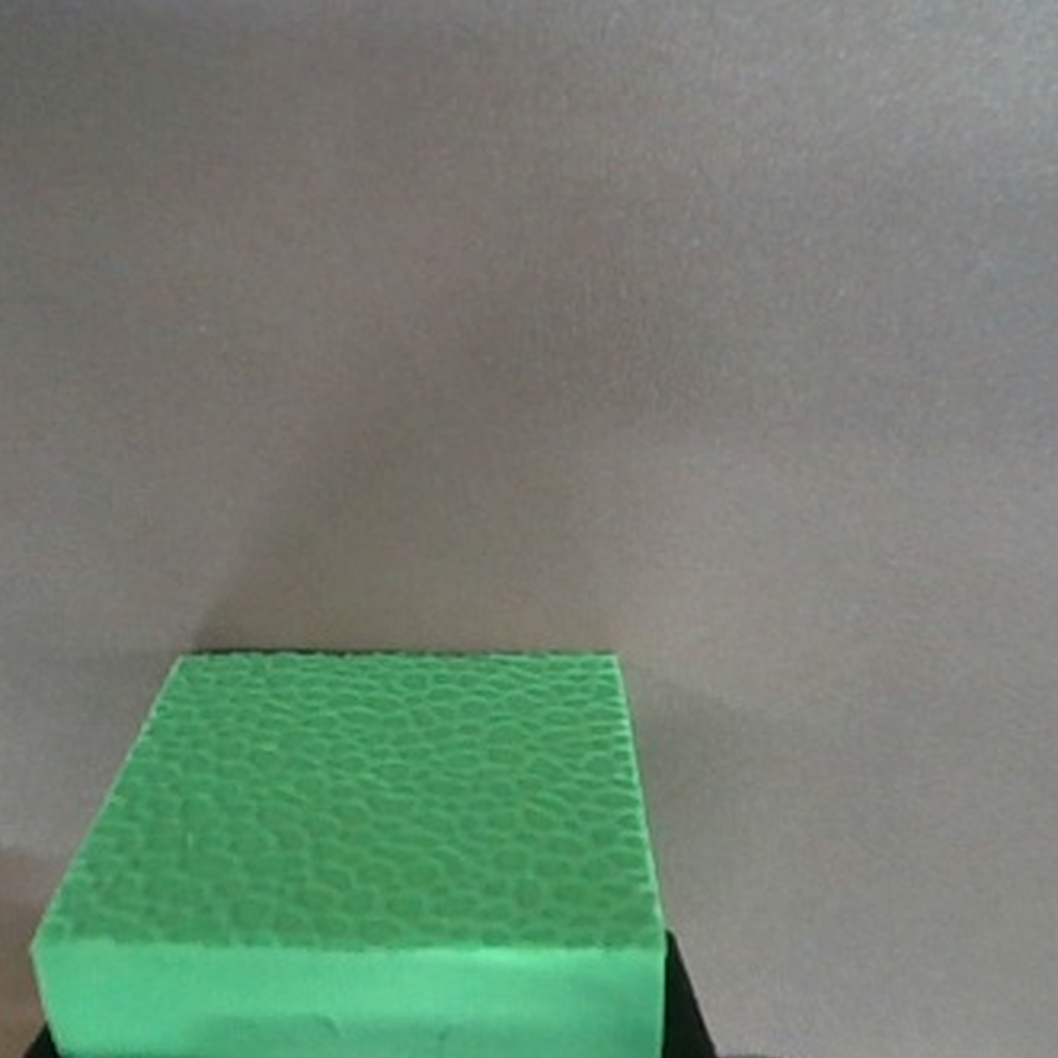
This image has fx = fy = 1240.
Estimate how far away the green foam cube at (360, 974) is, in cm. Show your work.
True span: about 5.8 cm
Edges: (36, 974), (663, 974)
Apparent span = 663 - 36 = 627 px
Depth = focal length * true span / apparent span = 1240 * 5.8 / 627 = 11.5 cm
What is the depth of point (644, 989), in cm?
11.2
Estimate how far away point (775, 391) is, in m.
0.15
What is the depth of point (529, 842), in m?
0.12
